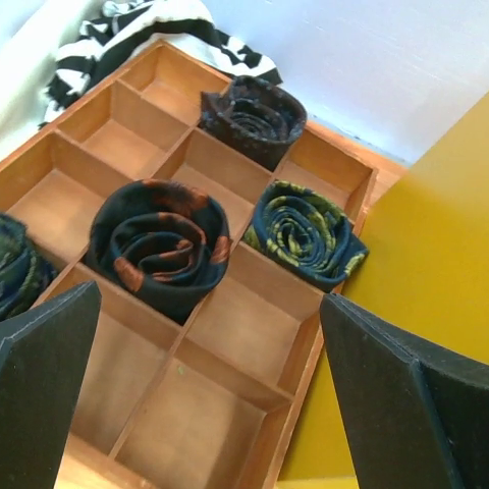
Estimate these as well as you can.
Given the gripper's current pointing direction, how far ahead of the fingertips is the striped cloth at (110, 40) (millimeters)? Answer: around 303 millimeters
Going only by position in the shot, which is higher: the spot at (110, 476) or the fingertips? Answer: the fingertips
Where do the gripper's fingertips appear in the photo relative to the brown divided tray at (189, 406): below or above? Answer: above
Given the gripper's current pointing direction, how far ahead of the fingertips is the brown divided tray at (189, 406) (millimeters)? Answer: around 11 millimeters
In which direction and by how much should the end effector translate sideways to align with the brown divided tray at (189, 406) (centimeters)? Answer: 1.4 centimeters to the left
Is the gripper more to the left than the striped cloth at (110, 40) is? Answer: no
